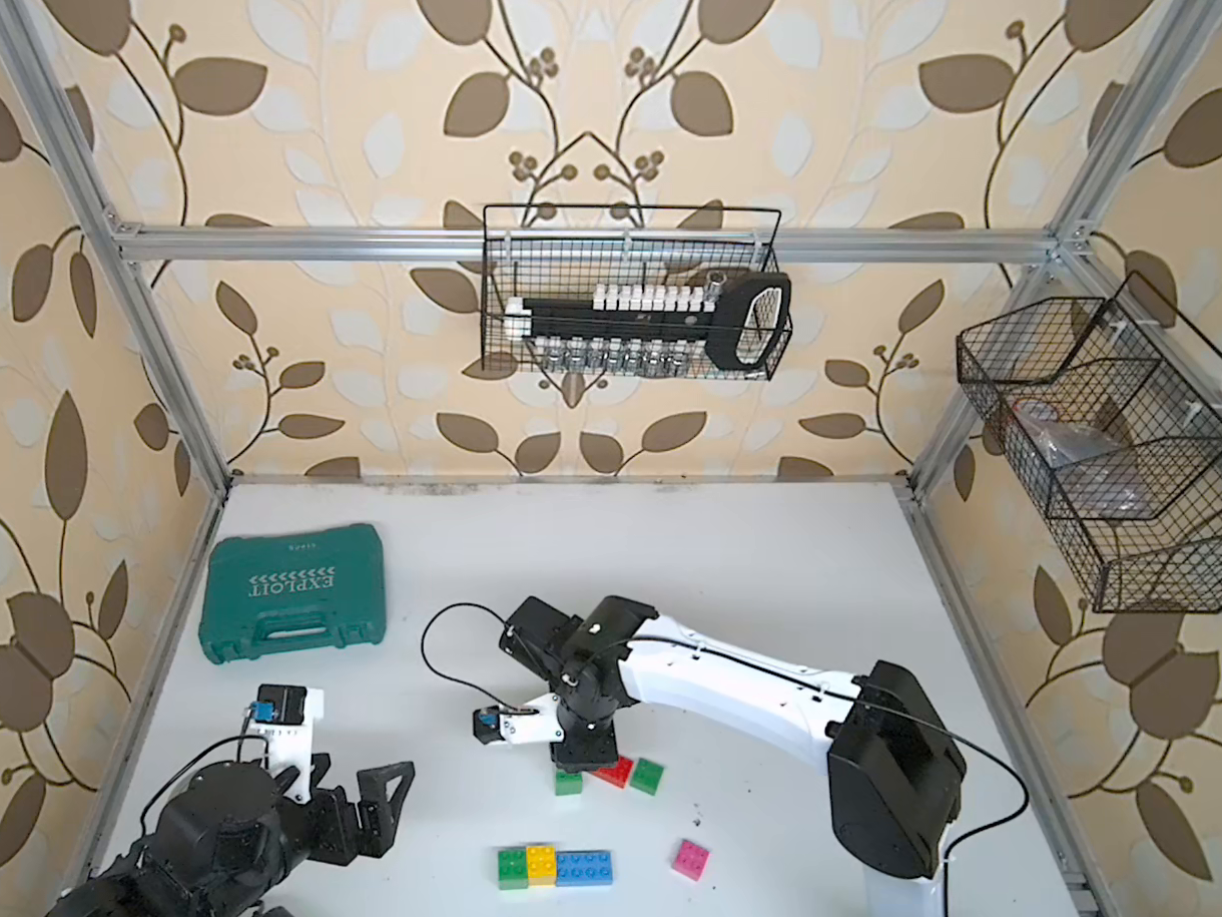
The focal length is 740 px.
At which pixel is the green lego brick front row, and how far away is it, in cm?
(512, 864), 81.3 cm
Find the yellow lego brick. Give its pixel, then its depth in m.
(542, 859), 0.813 m
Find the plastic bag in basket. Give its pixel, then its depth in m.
(1095, 470), 0.710 m
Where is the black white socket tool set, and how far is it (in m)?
(737, 321), 0.848 m
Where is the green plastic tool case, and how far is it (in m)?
(326, 588), 1.034 m
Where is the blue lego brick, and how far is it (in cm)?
(571, 867), 82.7 cm
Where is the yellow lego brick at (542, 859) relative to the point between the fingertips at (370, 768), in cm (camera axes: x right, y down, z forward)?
16.3, 13.8, 12.8
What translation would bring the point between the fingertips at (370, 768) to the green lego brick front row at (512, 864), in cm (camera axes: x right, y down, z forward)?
13.0, 14.3, 12.9
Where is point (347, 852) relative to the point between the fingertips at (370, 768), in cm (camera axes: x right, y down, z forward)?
0.4, 3.5, -10.6
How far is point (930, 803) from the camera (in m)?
0.507
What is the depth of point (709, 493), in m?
1.213
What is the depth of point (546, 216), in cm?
92.3
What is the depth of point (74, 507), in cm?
89.5
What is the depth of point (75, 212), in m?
0.887
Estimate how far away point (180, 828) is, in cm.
46.3
